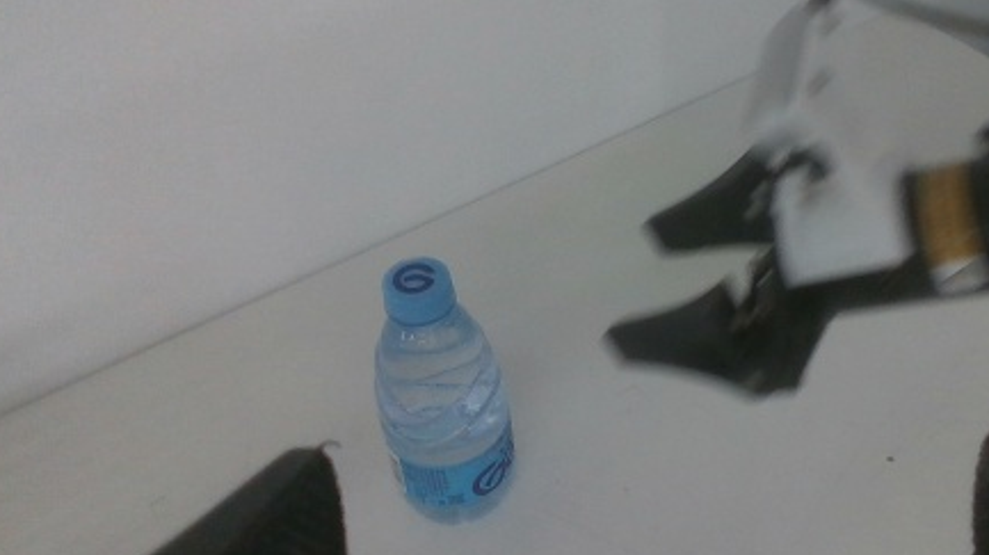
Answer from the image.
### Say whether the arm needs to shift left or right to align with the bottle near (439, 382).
Left.

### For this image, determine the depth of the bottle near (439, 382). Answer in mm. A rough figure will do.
494 millimetres.

